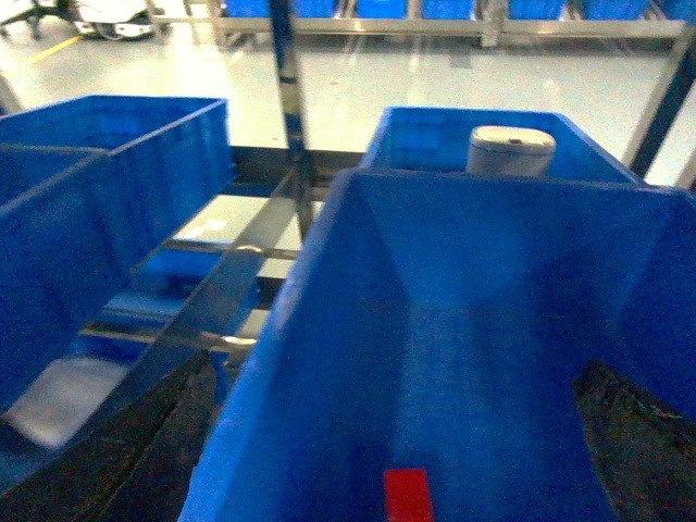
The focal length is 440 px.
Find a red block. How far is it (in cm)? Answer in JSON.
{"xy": [410, 495], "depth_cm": 30.9}
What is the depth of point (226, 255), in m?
0.583
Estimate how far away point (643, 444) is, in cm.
7.8
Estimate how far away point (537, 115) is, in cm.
79.4
